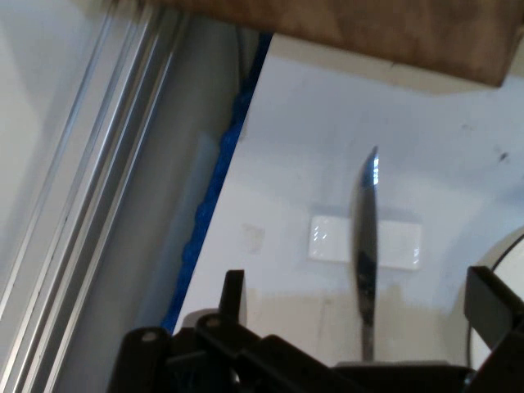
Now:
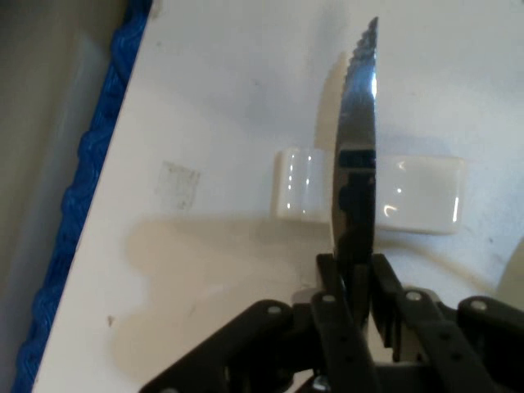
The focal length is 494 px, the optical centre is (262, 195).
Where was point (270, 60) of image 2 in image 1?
[308, 162]
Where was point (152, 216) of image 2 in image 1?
[236, 257]
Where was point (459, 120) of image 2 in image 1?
[424, 199]
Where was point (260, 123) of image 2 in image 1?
[301, 200]
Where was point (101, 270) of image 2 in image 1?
[205, 290]
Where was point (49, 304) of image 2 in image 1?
[170, 328]
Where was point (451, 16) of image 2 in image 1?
[418, 135]
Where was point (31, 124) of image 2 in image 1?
[165, 198]
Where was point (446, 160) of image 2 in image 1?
[409, 223]
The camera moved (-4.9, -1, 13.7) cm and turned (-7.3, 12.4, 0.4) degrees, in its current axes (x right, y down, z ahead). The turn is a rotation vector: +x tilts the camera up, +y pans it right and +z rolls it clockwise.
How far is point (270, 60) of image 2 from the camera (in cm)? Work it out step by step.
Same point in image 1: (308, 162)
Lens distortion: small
Without the rotation = (308, 162) rotated by (7.3, -12.4, -0.4) degrees = (200, 97)
Shift in x = 200 - 270 = -70 px
Pixels from centre = 200 - 262 = -62 px
Depth = (focal length * move right - pixels from centre * move ahead) / shift = (494 * (-4.9) - (-62) * 13.7) / (-70) = (-2420.6 - (-849.4)) / (-70) = -1571.2 / (-70) = 22.4 cm
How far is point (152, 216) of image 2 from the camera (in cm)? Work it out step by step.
Same point in image 1: (236, 257)
Lens distortion: small
Without the rotation = (236, 257) rotated by (7.3, -12.4, -0.4) degrees = (127, 195)
Shift in x = 127 - 152 = -25 px
Pixels from centre = 127 - 262 = -135 px
Depth = (focal length * move right - pixels from centre * move ahead) / shift = (494 * (-4.9) - (-135) * 13.7) / (-25) = (-2420.6 - (-1849.5)) / (-25) = -571.1 / (-25) = 22.8 cm
